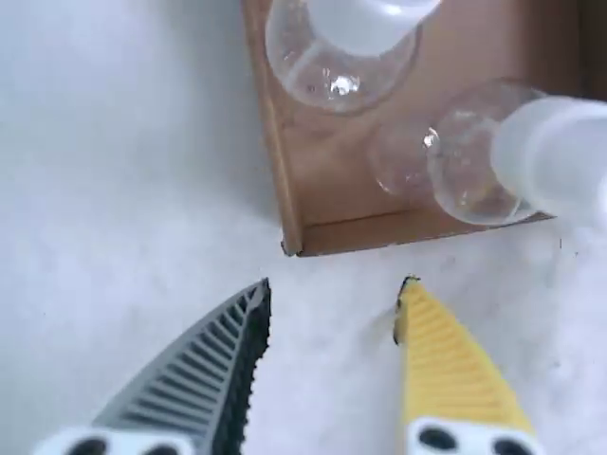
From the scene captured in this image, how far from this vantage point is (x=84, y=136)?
0.20m

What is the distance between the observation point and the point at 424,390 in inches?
3.52

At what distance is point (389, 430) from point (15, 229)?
21.5 centimetres

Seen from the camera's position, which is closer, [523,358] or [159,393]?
[159,393]

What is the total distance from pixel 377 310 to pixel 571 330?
3.94 inches

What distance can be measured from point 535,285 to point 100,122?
0.23 meters

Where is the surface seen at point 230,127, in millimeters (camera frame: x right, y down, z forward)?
(-35, -49, 203)

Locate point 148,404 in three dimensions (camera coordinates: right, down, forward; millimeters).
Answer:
(-31, 34, 84)

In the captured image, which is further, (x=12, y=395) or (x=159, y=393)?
(x=12, y=395)

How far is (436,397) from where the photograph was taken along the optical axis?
87mm

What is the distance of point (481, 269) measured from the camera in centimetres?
21.4

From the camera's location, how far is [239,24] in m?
0.20

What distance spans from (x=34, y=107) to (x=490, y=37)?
21.4 cm

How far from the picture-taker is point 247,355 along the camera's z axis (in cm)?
10.7

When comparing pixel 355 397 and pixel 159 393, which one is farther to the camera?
pixel 355 397

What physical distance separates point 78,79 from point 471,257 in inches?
8.12

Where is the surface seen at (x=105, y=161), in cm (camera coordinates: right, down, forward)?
(-9.5, -3.2, 20.5)

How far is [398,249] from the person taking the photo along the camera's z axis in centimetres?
21.1

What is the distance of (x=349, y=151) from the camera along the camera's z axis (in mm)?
205

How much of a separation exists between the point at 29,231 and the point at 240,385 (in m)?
0.17

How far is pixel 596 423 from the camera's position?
0.745 feet
